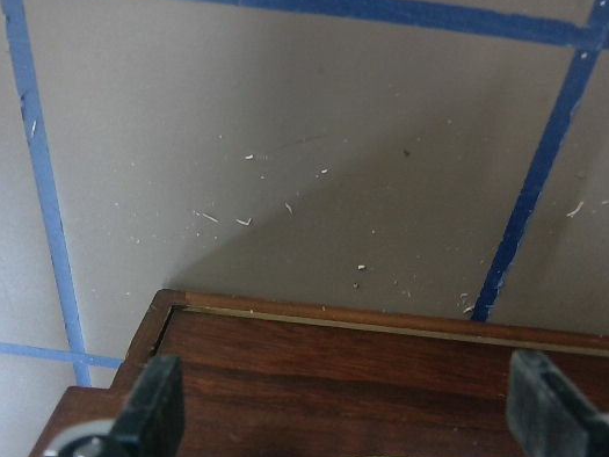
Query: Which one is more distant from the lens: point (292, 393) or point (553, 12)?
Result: point (292, 393)
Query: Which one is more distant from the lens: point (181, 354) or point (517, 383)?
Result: point (181, 354)
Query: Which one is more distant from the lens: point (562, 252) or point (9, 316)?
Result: point (9, 316)
